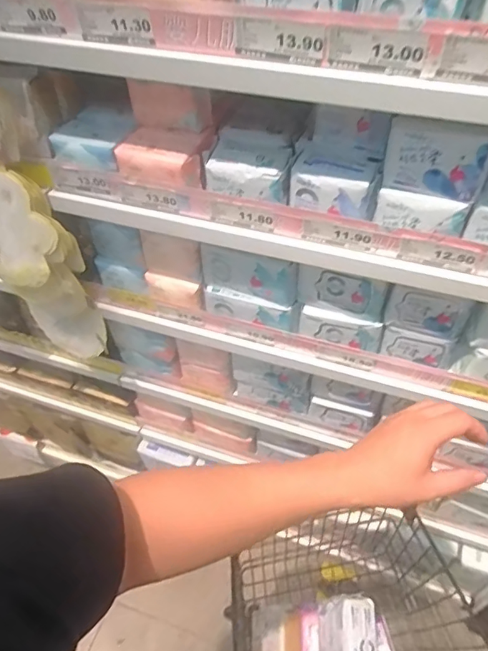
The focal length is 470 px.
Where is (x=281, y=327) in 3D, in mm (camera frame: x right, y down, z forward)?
(65, 1, 797)

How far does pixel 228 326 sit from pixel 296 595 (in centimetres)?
63.9

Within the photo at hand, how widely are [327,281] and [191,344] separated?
0.372 meters

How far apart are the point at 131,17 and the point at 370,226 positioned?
0.364m

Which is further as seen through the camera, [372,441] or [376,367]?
[376,367]

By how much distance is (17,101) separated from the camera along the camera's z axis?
672 millimetres

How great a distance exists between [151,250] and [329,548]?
0.747 metres

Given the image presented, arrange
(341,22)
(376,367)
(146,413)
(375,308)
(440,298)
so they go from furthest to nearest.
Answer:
(146,413) > (376,367) > (375,308) > (440,298) > (341,22)

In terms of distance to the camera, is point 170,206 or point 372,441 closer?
point 372,441

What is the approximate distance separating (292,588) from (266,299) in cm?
68.5

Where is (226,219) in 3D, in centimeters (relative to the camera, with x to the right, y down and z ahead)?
(-2.4, -15.1, 64.6)

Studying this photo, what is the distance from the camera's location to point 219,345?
0.914 metres

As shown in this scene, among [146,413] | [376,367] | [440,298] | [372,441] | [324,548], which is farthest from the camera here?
[146,413]

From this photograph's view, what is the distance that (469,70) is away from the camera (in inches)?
15.44

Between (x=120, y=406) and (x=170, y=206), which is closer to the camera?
(x=170, y=206)

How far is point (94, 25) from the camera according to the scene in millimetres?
503

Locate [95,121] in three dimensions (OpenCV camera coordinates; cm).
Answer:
(-23.7, -32.6, 71.7)

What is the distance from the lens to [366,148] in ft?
1.877

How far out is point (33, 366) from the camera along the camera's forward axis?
1441 mm

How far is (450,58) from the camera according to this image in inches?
15.35

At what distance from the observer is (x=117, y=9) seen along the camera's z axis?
0.481m

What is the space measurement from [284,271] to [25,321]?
2.665 ft

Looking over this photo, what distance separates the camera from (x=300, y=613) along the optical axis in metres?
0.969
